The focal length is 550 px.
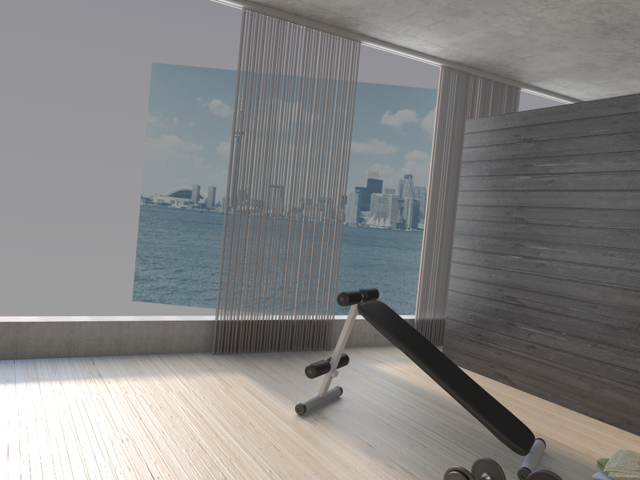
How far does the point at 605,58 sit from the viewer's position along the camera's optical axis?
4.79 meters

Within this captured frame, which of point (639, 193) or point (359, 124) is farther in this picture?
point (359, 124)

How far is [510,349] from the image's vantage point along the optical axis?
4.31 metres

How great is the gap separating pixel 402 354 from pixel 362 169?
29506 mm

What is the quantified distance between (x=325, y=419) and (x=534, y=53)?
11.9 ft

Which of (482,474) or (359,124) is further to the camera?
(359,124)

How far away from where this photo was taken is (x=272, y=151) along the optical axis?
14.8 ft

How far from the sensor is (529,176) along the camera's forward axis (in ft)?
14.0

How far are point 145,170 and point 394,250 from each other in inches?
632

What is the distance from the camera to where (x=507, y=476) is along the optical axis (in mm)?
2658

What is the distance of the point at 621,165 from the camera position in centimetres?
363

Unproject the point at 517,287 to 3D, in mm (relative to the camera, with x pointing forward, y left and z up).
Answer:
(4286, -1530, -370)

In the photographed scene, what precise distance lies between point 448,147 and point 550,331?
84.5 inches

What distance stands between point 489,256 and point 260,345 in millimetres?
2027

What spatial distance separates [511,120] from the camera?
445 cm

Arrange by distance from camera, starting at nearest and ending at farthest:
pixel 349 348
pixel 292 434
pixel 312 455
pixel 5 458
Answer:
1. pixel 5 458
2. pixel 312 455
3. pixel 292 434
4. pixel 349 348

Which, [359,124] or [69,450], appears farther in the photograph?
[359,124]

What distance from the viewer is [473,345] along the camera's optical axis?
4642mm

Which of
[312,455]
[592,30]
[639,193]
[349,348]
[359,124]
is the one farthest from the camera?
[359,124]

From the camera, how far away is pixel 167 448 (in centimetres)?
261

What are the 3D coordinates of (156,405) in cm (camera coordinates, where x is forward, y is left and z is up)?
(316, 93, -94)

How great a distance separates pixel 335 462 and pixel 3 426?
5.31ft

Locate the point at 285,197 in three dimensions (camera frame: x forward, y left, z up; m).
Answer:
(34.08, 2.13, 2.63)
